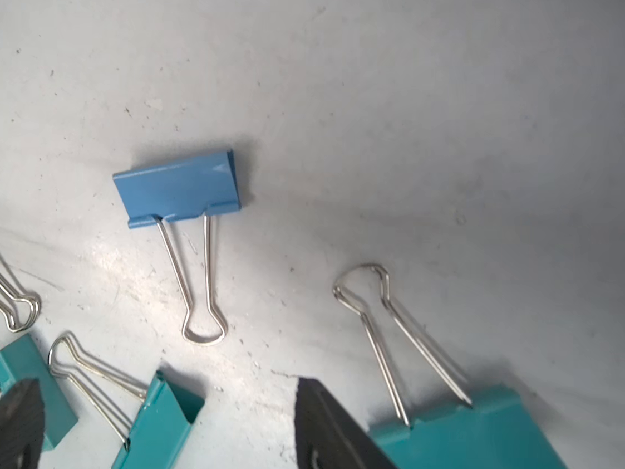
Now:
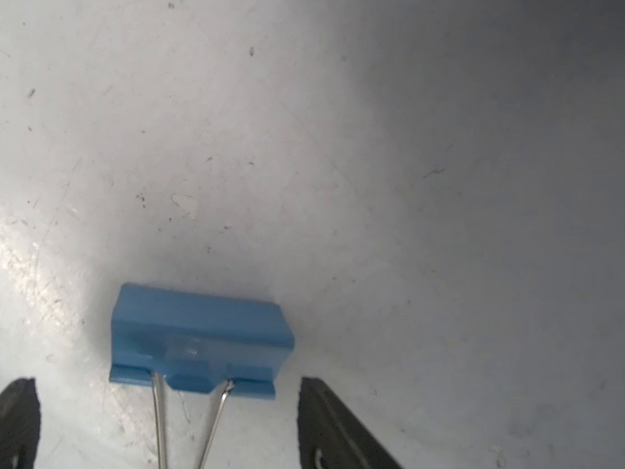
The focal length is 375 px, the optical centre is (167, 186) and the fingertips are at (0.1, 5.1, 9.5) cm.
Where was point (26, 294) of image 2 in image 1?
[77, 196]
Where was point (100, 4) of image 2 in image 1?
[75, 5]
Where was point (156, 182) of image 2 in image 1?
[133, 97]
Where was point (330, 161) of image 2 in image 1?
[240, 37]
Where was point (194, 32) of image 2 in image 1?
out of view
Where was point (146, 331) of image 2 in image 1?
[146, 194]
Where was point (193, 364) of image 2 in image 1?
[182, 206]
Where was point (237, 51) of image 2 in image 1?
out of view
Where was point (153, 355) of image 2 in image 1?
[154, 208]
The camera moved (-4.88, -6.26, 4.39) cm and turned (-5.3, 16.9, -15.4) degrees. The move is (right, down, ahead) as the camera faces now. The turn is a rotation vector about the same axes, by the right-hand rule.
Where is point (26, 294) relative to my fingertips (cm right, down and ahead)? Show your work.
Match in image 1: (77, 196)
Lens distortion: small
Corrected for the turn = (77, 196) rotated by (5.3, -16.9, 15.4) degrees = (-47, 117)
Shift in y = 117 - 294 = -177 px
Pixels from centre = 117 - 186 = -69 px
Depth = (focal length · move down - pixels from centre · move ahead) / shift = (375 · (-6.26) - (-69) · 4.39) / (-177) = (-2347.5 - (-302.91)) / (-177) = -2044.59 / (-177) = 11.6 cm
Right of the camera ≈ -4.4 cm
Down from the camera ≈ 3.1 cm
From the fingertips = (right, down, depth) - fingertips = (-4.4, 3.1, 11.6) - (0.1, 5.1, 9.5) = (-4.5, -2.0, 2.1) cm
Would closing now pinch that exact spot? no
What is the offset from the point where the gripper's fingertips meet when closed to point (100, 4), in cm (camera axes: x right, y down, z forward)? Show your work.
Match in image 1: (75, 5)
Lens distortion: small
Corrected for the turn = (75, 5) rotated by (5.3, -16.9, 15.4) degrees = (6, -101)
Shift in y = -101 - 4 = -105 px
Pixels from centre = -101 - 186 = -287 px
Depth = (focal length · move down - pixels from centre · move ahead) / shift = (375 · (-6.26) - (-287) · 4.39) / (-105) = (-2347.5 - (-1259.93)) / (-105) = -1087.57 / (-105) = 10.4 cm
Right of the camera ≈ -1.9 cm
Down from the camera ≈ -4.7 cm
From the fingertips = (right, down, depth) - fingertips = (-1.9, -4.7, 10.4) - (0.1, 5.1, 9.5) = (-2.0, -9.8, 0.9) cm
Would closing now pinch that exact spot? no
